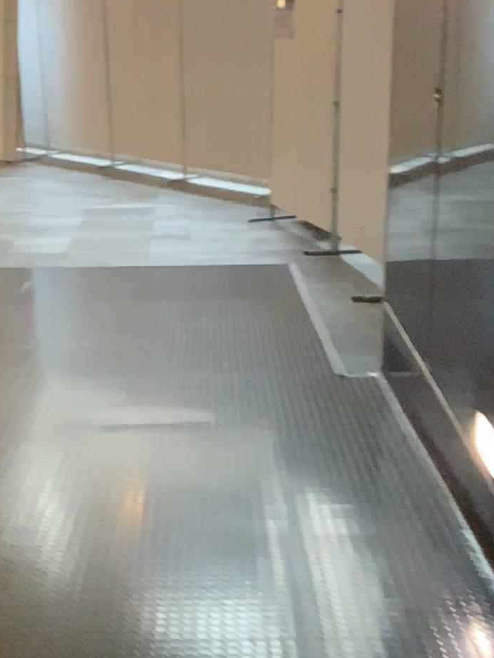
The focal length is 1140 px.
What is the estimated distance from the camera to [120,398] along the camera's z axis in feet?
15.4

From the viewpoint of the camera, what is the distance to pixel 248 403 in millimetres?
4637

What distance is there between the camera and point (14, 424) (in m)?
4.41

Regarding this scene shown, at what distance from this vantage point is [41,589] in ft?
10.0

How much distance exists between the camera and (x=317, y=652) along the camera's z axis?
2749 mm

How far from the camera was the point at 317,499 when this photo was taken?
3.70m

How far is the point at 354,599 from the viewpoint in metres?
3.02

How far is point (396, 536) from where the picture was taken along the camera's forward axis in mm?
3422

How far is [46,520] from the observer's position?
3.52 meters
